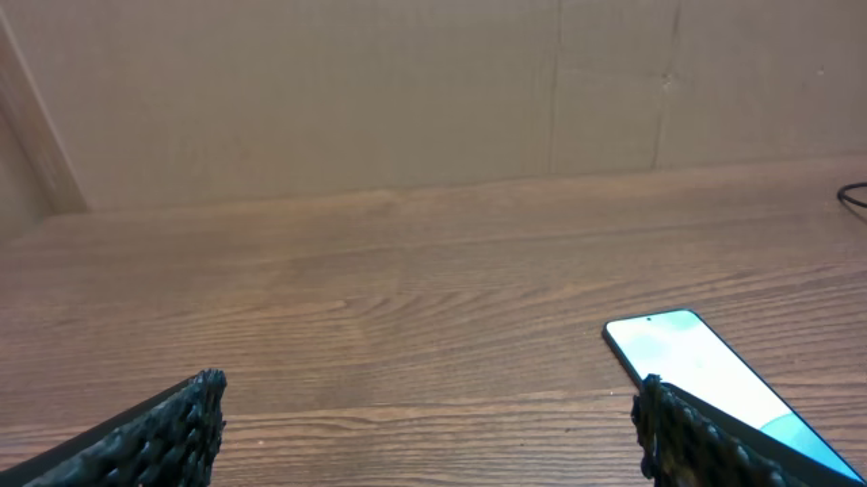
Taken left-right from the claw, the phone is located 17 centimeters to the right.
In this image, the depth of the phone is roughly 32 centimeters.
